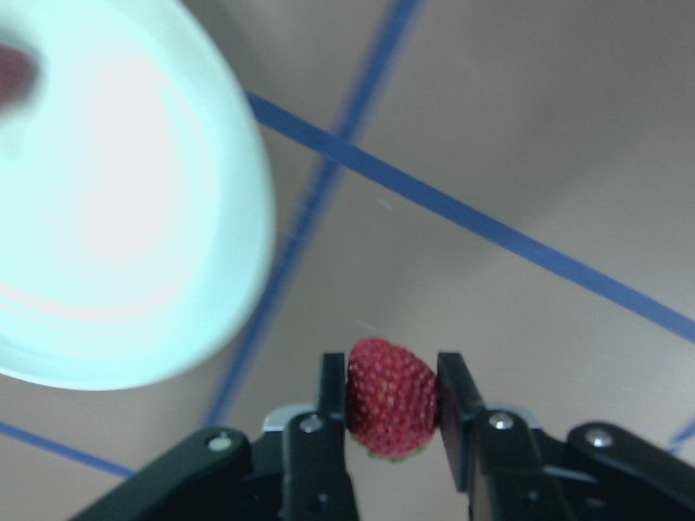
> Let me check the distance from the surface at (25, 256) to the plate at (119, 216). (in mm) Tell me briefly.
Roughly 51 mm in a straight line.
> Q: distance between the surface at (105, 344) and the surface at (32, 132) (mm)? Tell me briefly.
About 104 mm, straight-line.
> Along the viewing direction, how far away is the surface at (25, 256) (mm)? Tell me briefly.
About 226 mm.
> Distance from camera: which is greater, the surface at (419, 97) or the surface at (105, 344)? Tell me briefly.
The surface at (105, 344), I'd say.
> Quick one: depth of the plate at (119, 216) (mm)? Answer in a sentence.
The depth is 217 mm.
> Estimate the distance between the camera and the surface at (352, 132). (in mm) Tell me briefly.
208 mm, roughly.
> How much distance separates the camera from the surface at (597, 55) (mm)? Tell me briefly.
Estimated at 195 mm.
